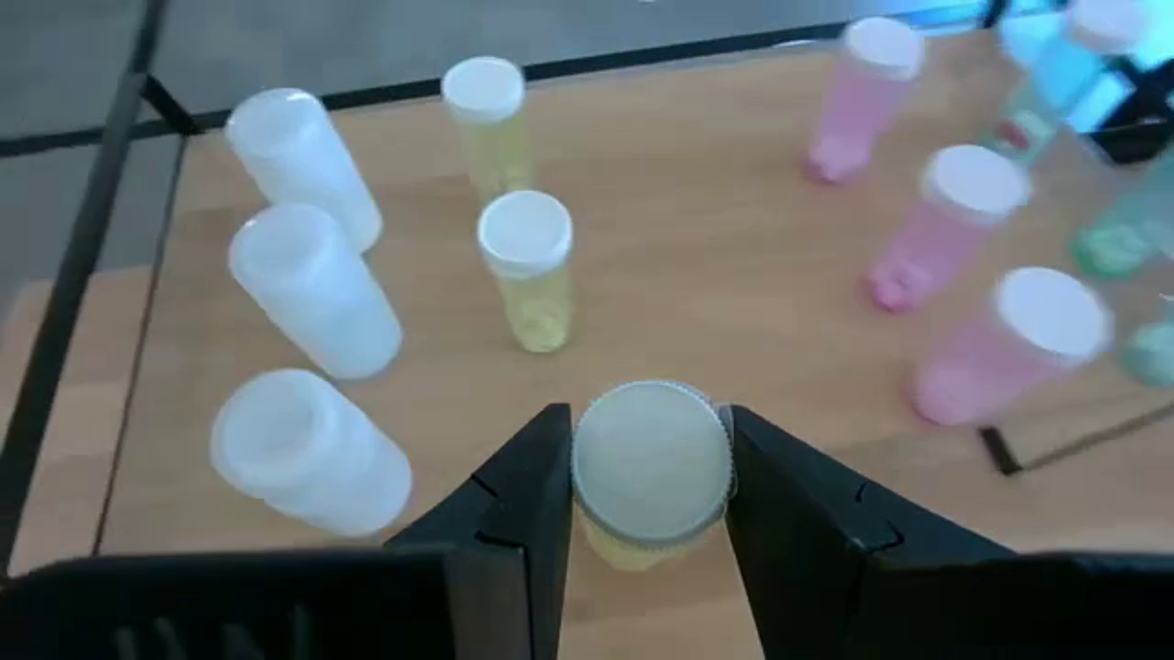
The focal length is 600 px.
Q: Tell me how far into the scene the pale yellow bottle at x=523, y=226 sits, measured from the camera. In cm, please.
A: The camera is 17.2 cm from the pale yellow bottle at x=523, y=226.
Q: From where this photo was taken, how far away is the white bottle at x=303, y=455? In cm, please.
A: 14.0 cm.
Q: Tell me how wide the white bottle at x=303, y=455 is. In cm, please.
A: My estimate is 3.2 cm.
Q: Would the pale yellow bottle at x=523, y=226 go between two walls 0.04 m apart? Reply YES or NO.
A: YES
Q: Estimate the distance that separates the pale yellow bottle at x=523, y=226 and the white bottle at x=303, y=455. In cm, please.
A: That's roughly 8.4 cm.
